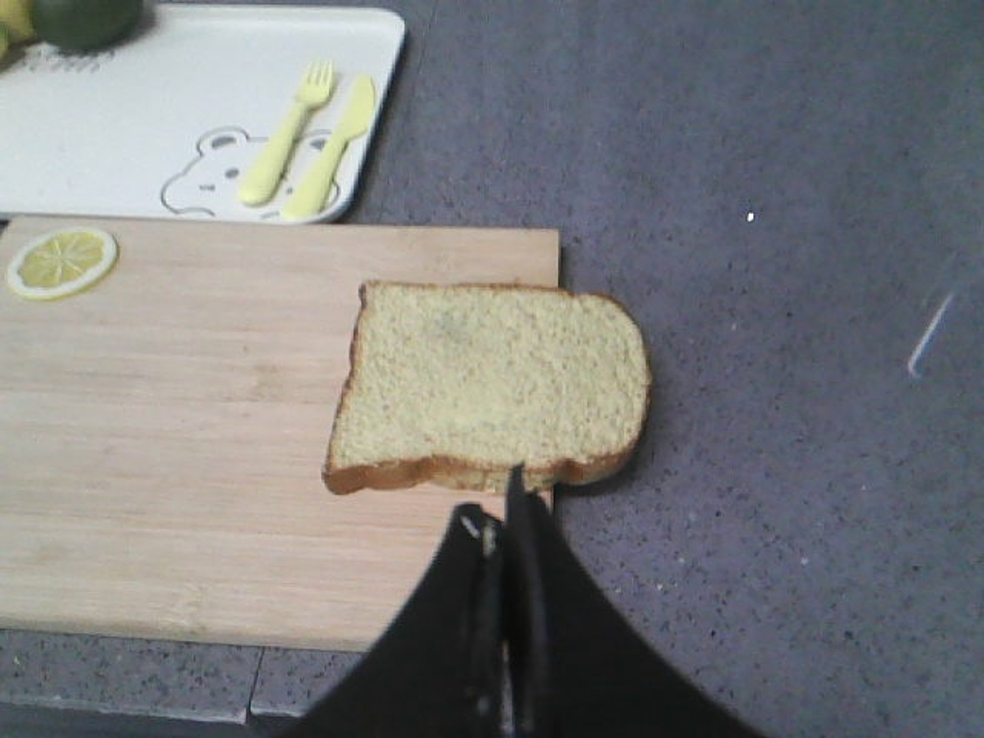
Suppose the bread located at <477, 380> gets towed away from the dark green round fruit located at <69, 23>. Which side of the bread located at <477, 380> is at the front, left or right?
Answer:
right
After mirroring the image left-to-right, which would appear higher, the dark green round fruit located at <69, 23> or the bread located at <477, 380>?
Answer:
the dark green round fruit
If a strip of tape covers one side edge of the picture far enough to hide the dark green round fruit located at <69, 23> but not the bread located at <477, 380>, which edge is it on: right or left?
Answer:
left
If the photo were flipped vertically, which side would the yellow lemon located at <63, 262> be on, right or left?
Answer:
left
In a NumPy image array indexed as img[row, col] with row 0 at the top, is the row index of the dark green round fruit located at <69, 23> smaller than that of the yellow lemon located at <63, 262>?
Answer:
yes
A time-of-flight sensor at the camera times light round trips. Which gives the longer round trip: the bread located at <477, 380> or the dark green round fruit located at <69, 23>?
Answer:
the dark green round fruit
